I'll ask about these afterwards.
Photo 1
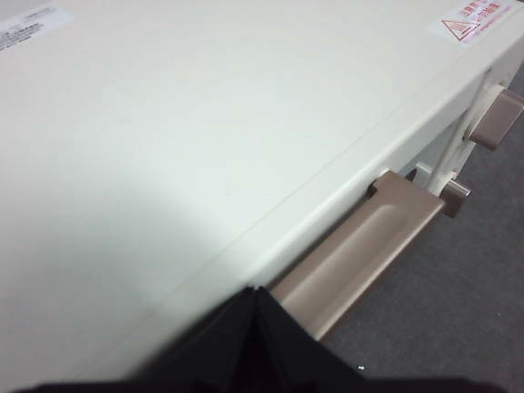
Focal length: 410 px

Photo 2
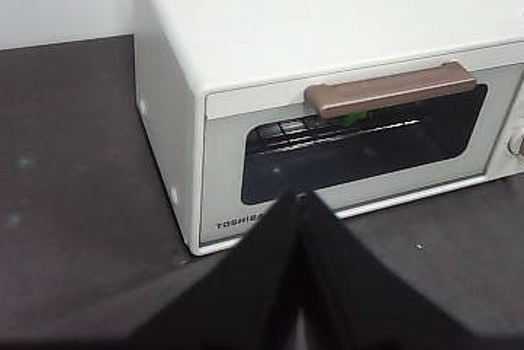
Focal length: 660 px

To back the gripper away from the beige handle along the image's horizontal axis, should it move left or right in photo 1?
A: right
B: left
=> B
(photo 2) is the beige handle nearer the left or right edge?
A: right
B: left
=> A
